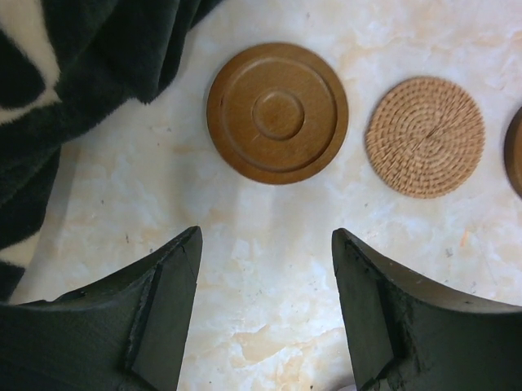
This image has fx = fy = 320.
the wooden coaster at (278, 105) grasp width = 4.2 inches
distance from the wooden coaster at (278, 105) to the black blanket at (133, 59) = 4.3 inches
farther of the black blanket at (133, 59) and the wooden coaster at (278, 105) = The wooden coaster
